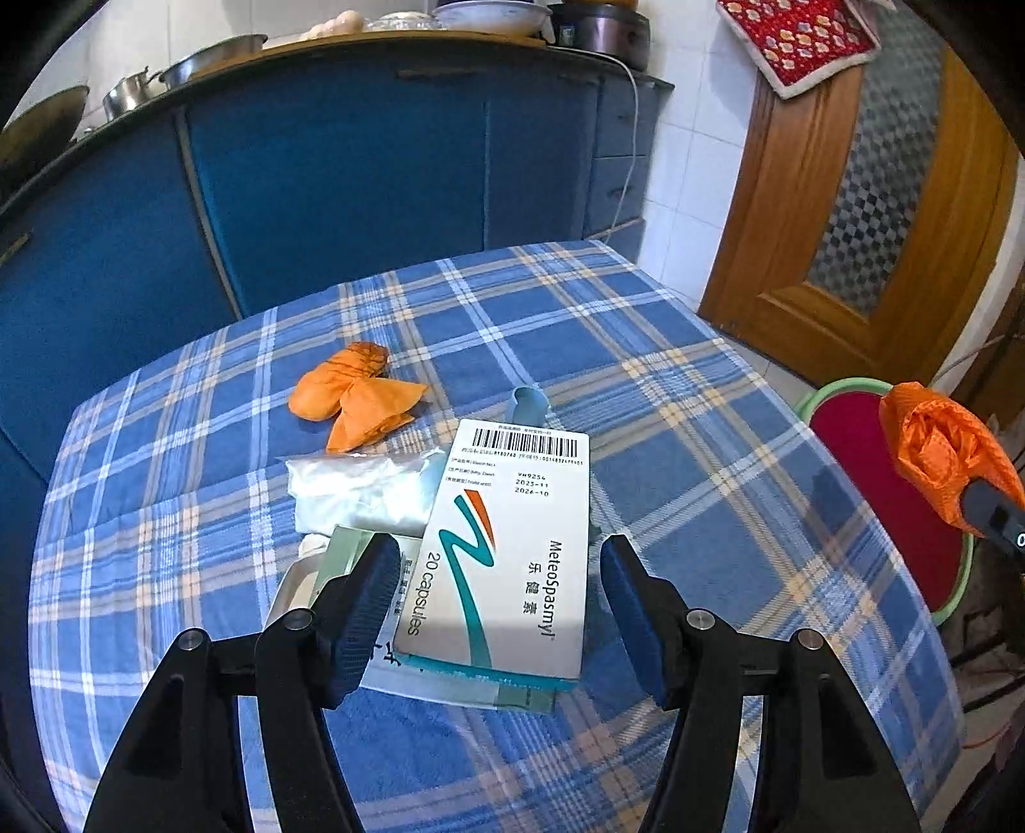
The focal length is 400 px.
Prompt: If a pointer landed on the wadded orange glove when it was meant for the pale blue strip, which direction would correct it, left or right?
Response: right

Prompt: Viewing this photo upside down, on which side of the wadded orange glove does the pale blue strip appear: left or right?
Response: left

